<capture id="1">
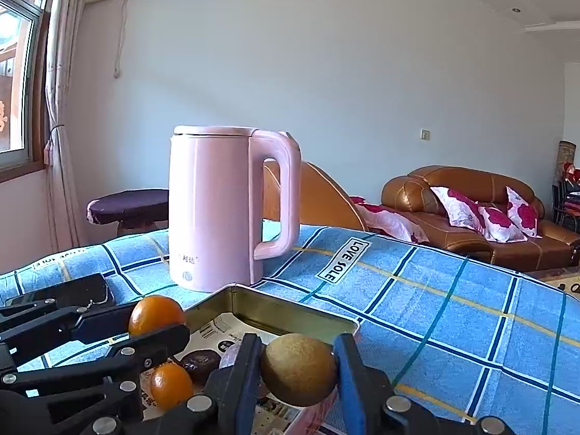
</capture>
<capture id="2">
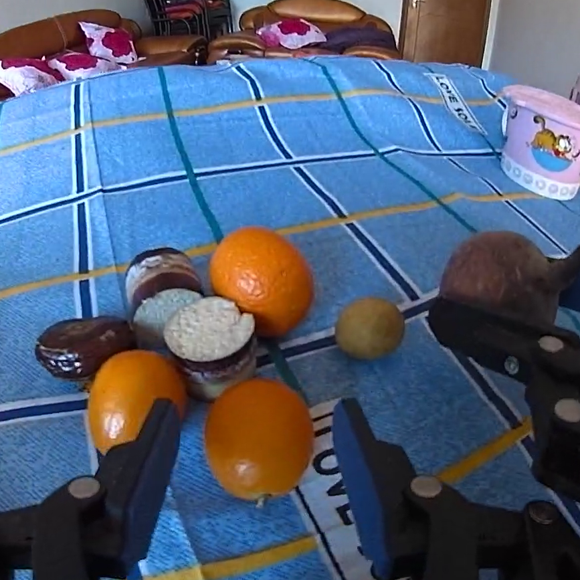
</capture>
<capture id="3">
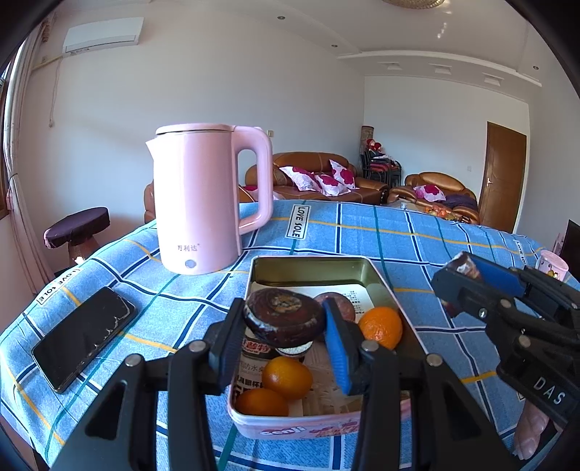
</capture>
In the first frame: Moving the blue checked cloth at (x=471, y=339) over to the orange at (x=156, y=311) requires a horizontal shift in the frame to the left.
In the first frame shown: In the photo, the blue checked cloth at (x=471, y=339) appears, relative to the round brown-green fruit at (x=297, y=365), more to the right.
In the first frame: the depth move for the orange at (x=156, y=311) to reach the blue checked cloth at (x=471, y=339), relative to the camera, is farther
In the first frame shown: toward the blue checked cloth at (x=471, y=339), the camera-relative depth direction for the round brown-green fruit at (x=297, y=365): farther
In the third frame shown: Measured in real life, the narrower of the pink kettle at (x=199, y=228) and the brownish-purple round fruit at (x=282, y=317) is the brownish-purple round fruit.
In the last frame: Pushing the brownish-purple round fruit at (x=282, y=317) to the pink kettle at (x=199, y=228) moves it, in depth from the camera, farther
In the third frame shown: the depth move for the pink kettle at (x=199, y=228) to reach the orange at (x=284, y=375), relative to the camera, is closer
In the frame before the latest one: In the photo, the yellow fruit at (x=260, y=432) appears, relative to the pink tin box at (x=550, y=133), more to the left.
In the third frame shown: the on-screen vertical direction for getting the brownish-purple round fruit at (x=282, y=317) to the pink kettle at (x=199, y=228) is up
